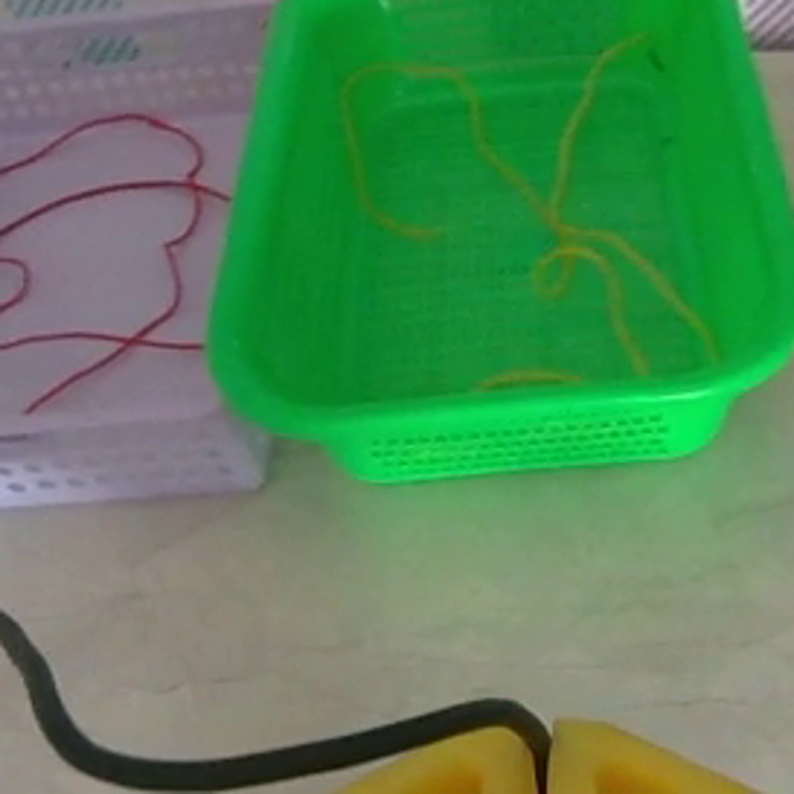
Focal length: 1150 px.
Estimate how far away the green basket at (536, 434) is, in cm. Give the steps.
Actual span ≈ 26.5 cm
Edge pixels: (227, 228), (783, 177)
Span in the image = √((783 − 227)² + (228 − 177)²) = 558 px
Depth = focal length × actual span ÷ span in the image = 1150 × 26.5 ÷ 558 = 54.6 cm
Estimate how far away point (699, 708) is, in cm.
47.0
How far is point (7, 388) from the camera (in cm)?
62.3
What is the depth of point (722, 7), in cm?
62.1
